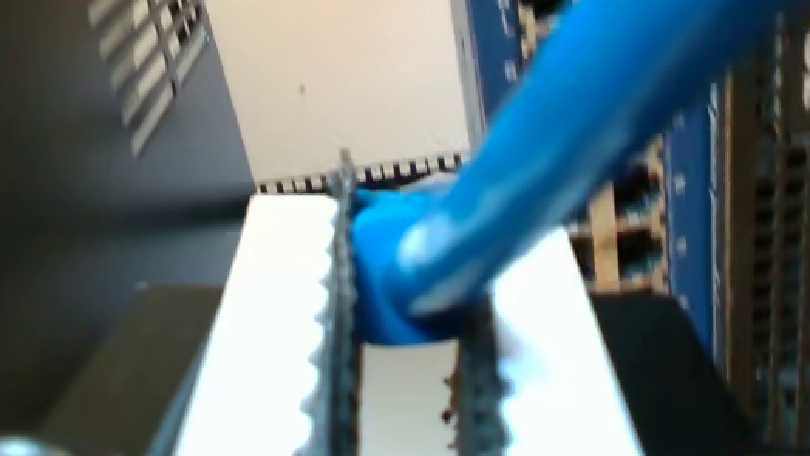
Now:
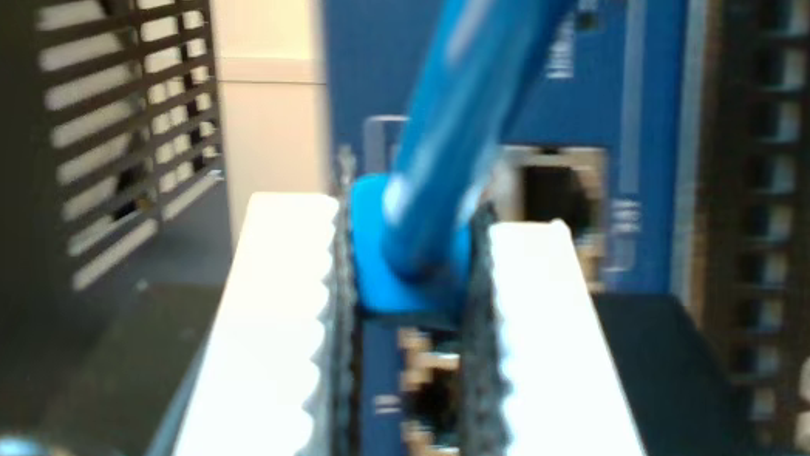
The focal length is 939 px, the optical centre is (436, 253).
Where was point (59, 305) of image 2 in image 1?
[126, 174]
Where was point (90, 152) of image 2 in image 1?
[113, 34]
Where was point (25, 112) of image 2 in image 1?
[61, 6]
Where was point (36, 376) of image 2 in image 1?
[126, 237]
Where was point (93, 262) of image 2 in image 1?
[139, 133]
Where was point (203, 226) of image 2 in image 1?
[206, 87]
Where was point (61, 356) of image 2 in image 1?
[138, 218]
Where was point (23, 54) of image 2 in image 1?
out of view
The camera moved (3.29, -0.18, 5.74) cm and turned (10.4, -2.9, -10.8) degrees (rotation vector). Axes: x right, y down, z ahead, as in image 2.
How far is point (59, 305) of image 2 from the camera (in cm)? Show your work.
Same point in image 1: (126, 174)
Lens distortion: small
Without the rotation = (126, 174) rotated by (-10.4, 2.9, 10.8) degrees = (183, 292)
Parallax in x = 183 - 59 = 124 px
Pixels from centre = 183 - 436 = -253 px
Depth = (focal length * move right - pixels from centre * move ahead) / parallax = (939 * 3.29 - (-253) * 5.74) / 124 = (3089.31 - (-1452.22)) / 124 = 4541.53 / 124 = 36.6 cm
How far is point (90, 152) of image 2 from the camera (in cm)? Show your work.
Same point in image 1: (113, 34)
Lens distortion: small
Without the rotation = (113, 34) rotated by (-10.4, 2.9, 10.8) degrees = (203, 160)
Parallax in x = 203 - 90 = 113 px
Pixels from centre = 203 - 436 = -233 px
Depth = (focal length * move right - pixels from centre * move ahead) / parallax = (939 * 3.29 - (-233) * 5.74) / 113 = (3089.31 - (-1337.42)) / 113 = 4426.73 / 113 = 39.2 cm
